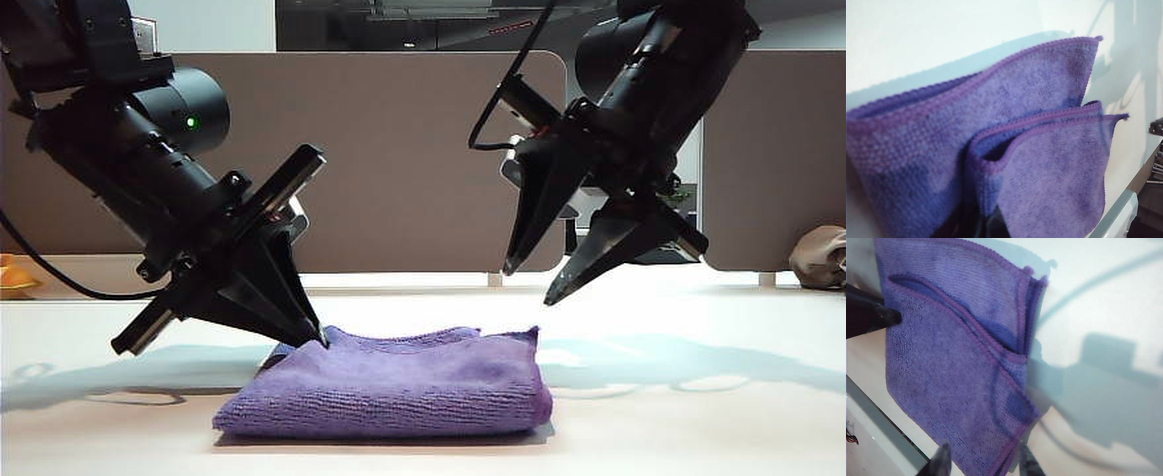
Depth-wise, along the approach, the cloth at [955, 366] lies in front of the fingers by 7.6 cm.
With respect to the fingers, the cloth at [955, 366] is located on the left.
